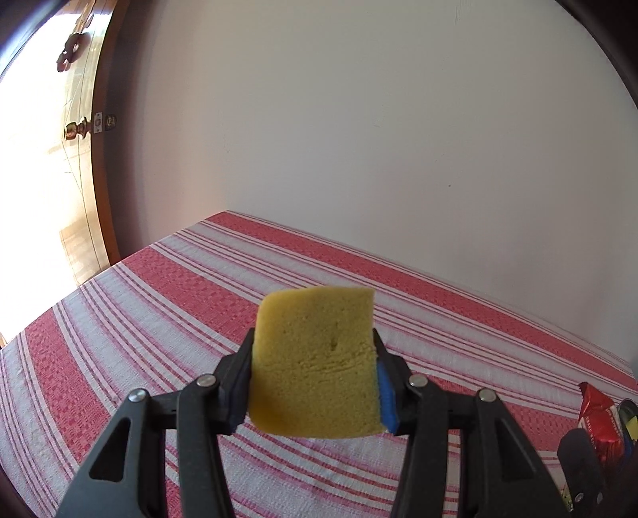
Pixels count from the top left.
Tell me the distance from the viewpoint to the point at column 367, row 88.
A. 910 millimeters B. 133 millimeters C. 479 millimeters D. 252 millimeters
D
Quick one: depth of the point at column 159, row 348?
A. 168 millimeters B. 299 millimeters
A
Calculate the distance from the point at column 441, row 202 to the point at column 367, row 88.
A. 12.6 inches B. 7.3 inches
B
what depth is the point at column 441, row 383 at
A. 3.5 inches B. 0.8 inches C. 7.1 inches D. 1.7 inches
C
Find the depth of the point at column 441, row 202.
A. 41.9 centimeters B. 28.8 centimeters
B
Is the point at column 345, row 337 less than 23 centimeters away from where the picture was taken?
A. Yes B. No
A
